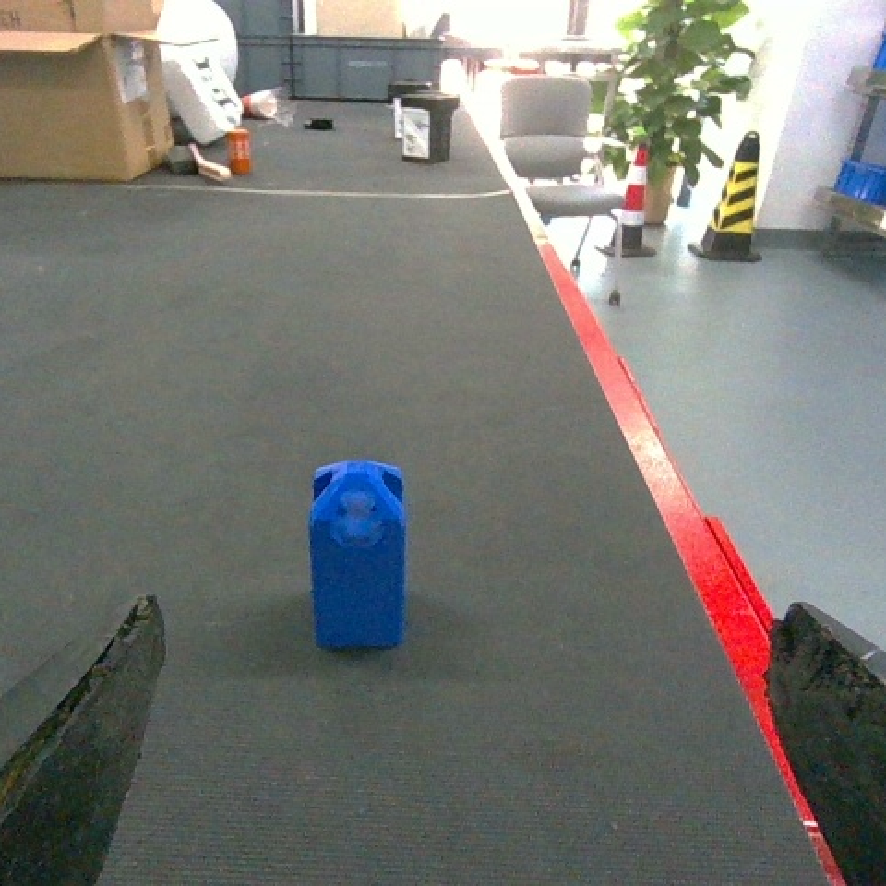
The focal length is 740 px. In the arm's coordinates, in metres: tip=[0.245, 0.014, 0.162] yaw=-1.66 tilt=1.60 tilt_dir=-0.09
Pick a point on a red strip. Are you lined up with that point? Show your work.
Red strip: at (737, 608)
Spot straight below the gripper: below the image
Offset right in the image ≈ 0.183 m
Offset up in the image ≈ 0.247 m
Image right, in the arm's axes = (cos(yaw), sin(yaw)) = (cos(-1.66), sin(-1.66)) = (-0.089, -0.996)
Image up, in the arm's axes = (-sin(yaw), cos(yaw)) = (0.996, -0.089)
Move = offset right × image right + offset up × image up = 0.183 × (-0.089, -0.996) + 0.247 × (0.996, -0.089) = (0.230, -0.204) m
New position = tip + move = (0.245, 0.014) + (0.230, -0.204) = (0.475, -0.190) m
Distance to move = √(0.230² + (-0.204)²) = 0.307 m
Lined up (within 0.02 m)? 0.307 ≥ 0.02, so no
